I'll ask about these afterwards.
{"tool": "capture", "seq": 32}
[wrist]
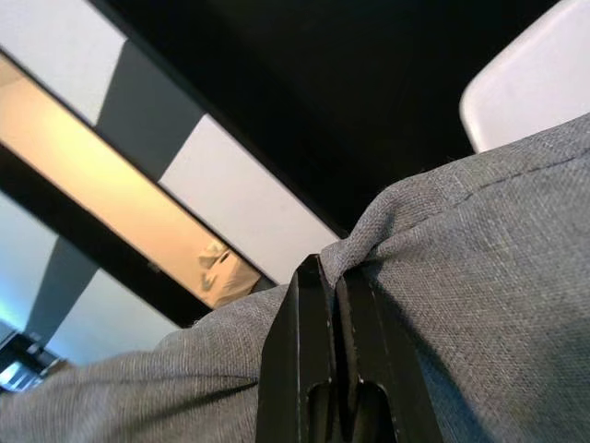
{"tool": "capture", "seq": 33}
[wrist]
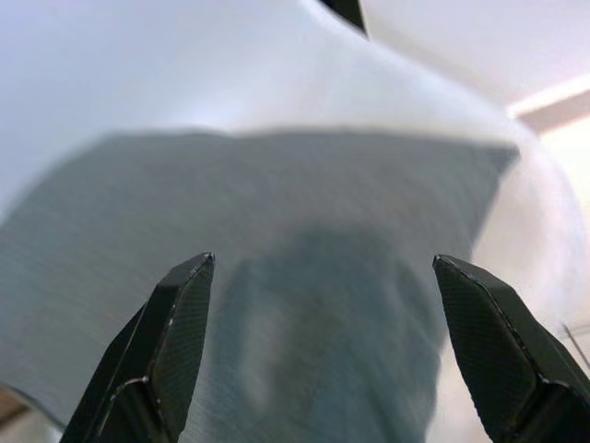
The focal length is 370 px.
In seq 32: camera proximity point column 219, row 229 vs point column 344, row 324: point column 344, row 324
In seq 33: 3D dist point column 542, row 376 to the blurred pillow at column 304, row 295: 0.125 meters
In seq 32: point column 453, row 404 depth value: 0.089 meters
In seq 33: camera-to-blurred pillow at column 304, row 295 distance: 0.184 meters
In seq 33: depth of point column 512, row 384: 0.075 meters
